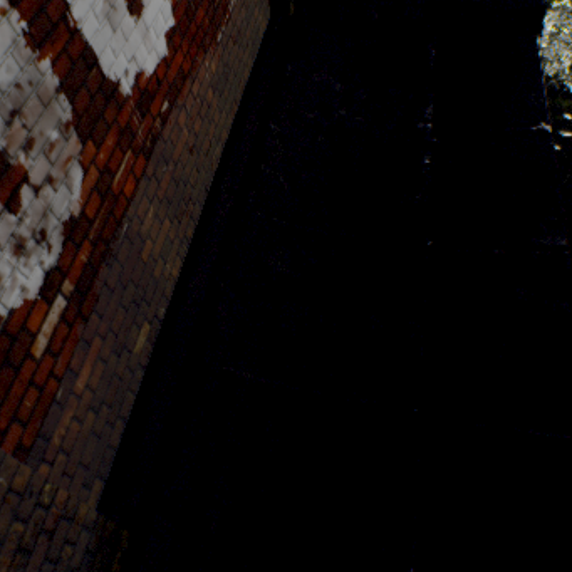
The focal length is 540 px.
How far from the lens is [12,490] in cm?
178

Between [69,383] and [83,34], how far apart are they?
5.29 ft

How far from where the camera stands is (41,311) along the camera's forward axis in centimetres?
214

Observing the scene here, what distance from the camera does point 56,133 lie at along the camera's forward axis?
217cm

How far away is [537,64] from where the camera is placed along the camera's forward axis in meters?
4.96

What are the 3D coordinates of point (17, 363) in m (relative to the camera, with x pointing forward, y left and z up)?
(2.02, 1.08, -0.31)

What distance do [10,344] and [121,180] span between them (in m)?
1.08

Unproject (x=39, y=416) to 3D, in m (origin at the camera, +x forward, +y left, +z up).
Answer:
(2.17, 1.05, -0.55)

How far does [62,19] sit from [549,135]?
3.73 m

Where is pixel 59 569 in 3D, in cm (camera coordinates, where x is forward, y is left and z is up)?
(207, 91, -112)

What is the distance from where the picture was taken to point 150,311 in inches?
120

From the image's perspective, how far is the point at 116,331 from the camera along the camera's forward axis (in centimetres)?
272

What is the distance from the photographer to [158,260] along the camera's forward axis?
3125 millimetres

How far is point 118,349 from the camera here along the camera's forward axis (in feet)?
8.99

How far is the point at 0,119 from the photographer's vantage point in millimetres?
1859

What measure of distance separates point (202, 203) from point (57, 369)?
178 cm
